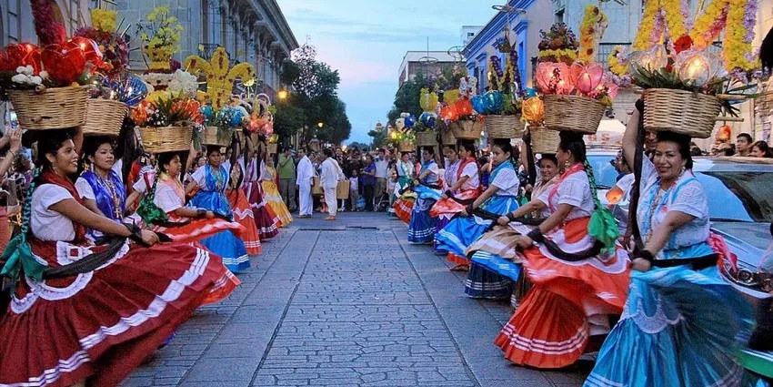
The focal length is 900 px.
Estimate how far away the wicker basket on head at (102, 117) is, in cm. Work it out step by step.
Endpoints: (84, 115), (126, 115)
Actual size ≈ 31.1 cm
Size in pixels = 126 − 84 = 42 px
Depth = focal length × actual size / size in pixels = 900 × 31.1 / 42 = 666.4 cm
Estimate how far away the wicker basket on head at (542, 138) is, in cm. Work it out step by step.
Endpoints: (530, 139), (560, 139)
Actual size ≈ 28.4 cm
Size in pixels = 560 − 530 = 30 px
Depth = focal length × actual size / size in pixels = 900 × 28.4 / 30 = 852.0 cm
